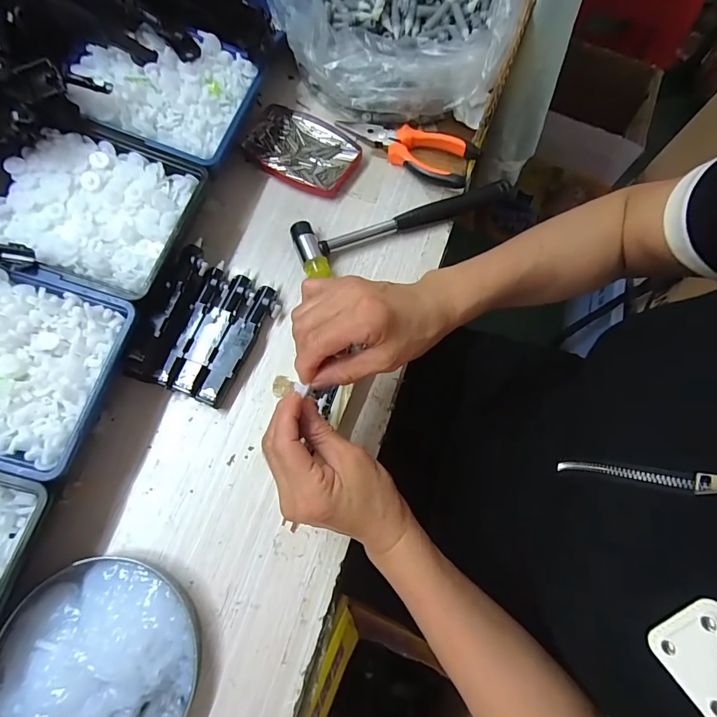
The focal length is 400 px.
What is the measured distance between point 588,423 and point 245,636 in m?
0.329

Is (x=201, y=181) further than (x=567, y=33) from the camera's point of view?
No

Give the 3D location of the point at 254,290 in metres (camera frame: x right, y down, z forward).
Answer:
(-0.100, -0.065, 0.387)

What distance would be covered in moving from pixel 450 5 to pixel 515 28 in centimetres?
9.6

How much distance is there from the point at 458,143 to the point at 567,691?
46.5cm

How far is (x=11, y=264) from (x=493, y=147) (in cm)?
53.6

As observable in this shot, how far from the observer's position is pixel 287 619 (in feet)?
1.018

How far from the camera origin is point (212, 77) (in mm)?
402

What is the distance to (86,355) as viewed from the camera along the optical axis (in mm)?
322

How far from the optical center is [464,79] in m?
0.401

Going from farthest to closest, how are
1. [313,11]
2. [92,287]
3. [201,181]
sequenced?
[313,11], [201,181], [92,287]

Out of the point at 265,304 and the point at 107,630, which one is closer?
the point at 107,630

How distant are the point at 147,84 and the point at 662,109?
1621 mm

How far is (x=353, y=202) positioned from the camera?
43.0cm

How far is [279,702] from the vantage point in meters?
0.294

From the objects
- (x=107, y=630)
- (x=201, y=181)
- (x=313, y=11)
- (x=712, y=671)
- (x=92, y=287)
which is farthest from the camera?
(x=313, y=11)

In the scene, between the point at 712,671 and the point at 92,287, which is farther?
the point at 92,287

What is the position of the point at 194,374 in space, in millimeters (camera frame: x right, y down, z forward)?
(-142, 14, 351)

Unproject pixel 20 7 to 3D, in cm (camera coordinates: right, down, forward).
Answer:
(-27.9, -29.0, 33.3)

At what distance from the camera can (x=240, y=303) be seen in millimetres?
380

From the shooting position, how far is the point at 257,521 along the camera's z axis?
1.090 ft

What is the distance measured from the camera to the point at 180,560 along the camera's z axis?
32.4 centimetres

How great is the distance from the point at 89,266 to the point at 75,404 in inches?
4.68
